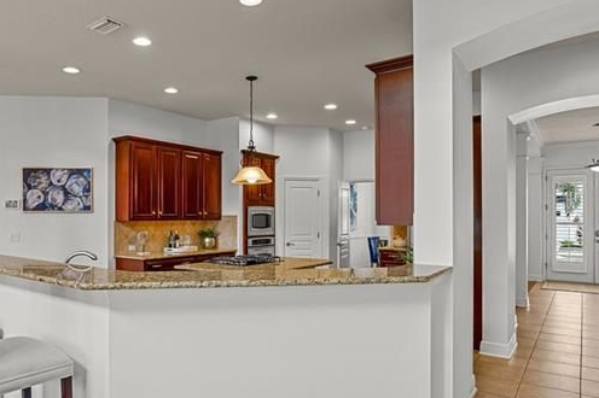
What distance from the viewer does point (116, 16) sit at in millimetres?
3482

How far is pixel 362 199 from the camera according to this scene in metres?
9.46

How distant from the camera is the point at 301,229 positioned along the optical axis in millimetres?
8128

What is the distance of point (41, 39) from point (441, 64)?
3.00 metres

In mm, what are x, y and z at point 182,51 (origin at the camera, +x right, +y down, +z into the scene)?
(-1029, -1257, 4295)

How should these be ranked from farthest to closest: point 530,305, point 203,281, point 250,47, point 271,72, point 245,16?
point 530,305 > point 271,72 > point 250,47 > point 245,16 > point 203,281

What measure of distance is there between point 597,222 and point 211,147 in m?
7.59

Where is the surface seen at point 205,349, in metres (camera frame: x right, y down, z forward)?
(-0.44, 0.69, 2.26)

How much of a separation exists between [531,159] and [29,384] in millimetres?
10438

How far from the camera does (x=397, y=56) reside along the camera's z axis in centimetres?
475

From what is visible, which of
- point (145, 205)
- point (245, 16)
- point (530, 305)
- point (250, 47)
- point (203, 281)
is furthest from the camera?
point (530, 305)

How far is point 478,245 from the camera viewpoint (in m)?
5.05

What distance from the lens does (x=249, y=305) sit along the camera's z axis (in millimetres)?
2310

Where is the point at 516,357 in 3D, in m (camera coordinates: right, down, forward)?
(1.95, 1.48, 4.95)

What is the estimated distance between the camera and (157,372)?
2.19 metres

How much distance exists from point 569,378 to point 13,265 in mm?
4273

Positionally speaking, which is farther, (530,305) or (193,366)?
(530,305)

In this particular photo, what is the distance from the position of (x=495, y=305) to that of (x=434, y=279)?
275 centimetres

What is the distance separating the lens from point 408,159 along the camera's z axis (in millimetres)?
3589

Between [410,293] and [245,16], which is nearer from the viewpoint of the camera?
[410,293]

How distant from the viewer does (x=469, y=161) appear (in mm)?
3125

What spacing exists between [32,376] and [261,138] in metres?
5.96

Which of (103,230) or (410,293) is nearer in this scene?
(410,293)
